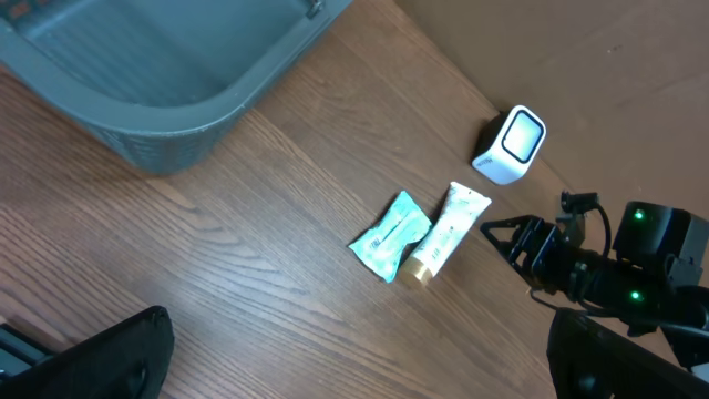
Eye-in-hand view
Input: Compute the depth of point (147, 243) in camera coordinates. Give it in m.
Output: About 0.430 meters.
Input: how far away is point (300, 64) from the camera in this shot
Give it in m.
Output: It's about 0.572 meters away.
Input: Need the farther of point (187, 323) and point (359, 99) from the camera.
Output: Point (359, 99) is further.
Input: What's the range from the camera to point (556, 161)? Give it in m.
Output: Approximately 0.777 meters.
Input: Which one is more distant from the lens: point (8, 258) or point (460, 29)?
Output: My answer is point (460, 29).
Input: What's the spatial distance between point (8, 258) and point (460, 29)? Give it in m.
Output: About 0.744 meters, straight-line.
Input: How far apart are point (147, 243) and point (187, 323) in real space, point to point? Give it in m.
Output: 0.107 meters or so.
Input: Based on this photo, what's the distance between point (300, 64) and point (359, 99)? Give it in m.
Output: Estimated: 0.110 meters.
